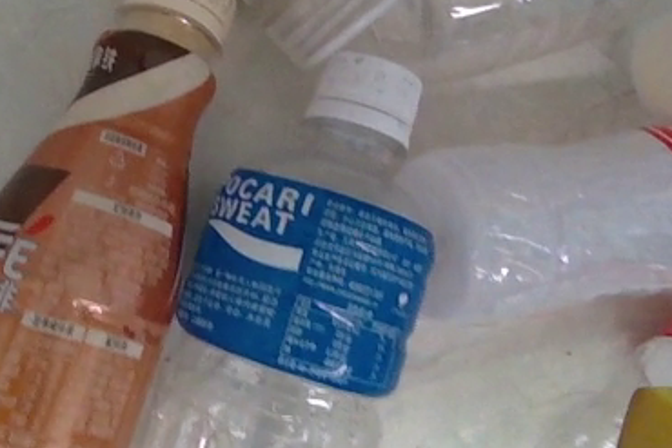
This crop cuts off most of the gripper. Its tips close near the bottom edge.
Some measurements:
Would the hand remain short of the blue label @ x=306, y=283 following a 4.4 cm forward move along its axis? yes
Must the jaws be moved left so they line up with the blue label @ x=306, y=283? no
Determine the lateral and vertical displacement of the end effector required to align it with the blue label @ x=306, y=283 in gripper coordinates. 1.1 cm right and 3.0 cm down
